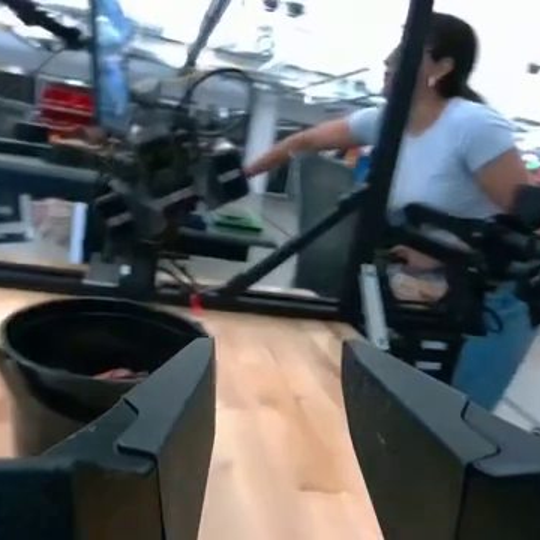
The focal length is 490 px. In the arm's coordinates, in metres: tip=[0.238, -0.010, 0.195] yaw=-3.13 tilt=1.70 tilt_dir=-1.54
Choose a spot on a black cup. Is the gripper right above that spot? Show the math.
Black cup: pixel (98, 360)
Spot straight below the gripper: below the image
Error right in the image ≈ -0.108 m
Error up in the image ≈ 0.279 m
Image right, in the arm's axes = (cos(yaw), sin(yaw)) = (cos(-3.13), sin(-3.13)) = (-1.000, -0.012)
Image up, in the arm's axes = (-sin(yaw), cos(yaw)) = (0.012, -1.000)
Move = error right × image right + error up × image up = -0.108 × (-1.000, -0.012) + 0.279 × (0.012, -1.000) = (0.111, -0.278) m
Target = tip + move = (0.238, -0.010) + (0.111, -0.278) = (0.349, -0.288) m
Length of the move = √(0.111² + (-0.278)²) = 0.299 m
Lined up (within 0.02 m)? 0.299 ≥ 0.02, so no
